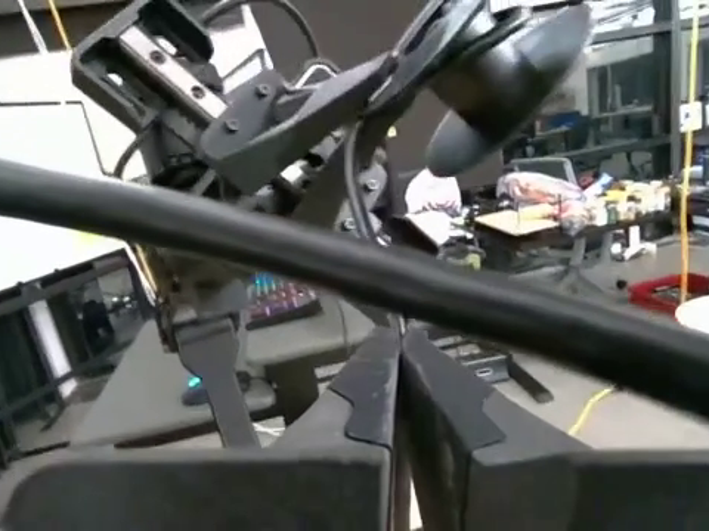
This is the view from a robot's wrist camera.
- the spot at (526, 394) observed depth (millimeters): 2289
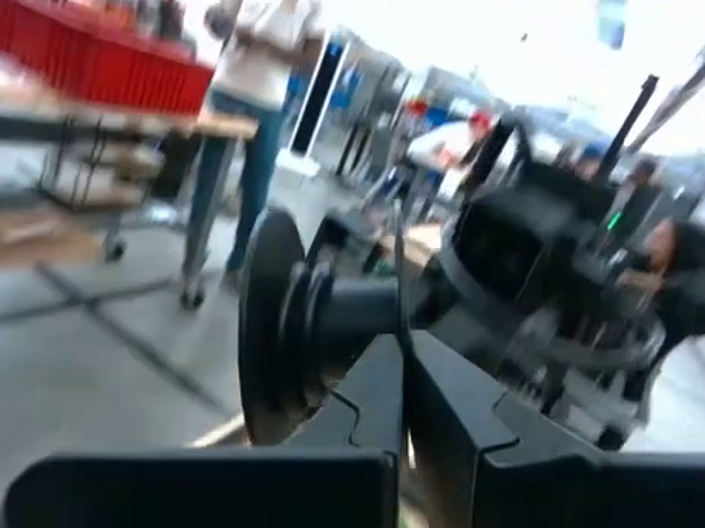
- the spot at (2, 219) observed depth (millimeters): 1801
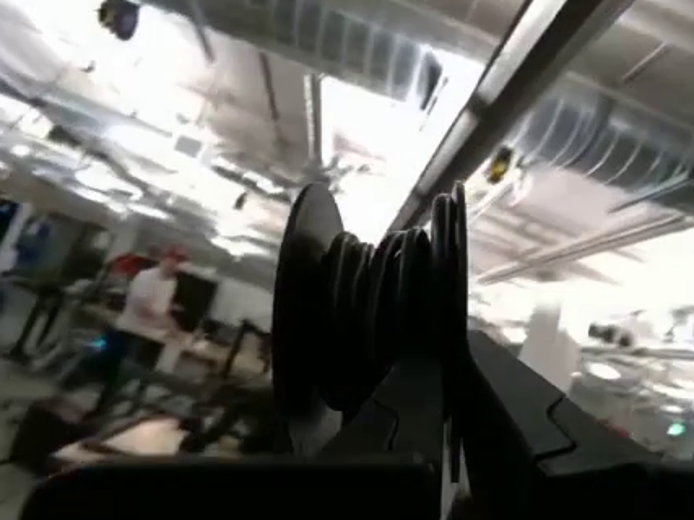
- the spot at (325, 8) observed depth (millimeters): 2607
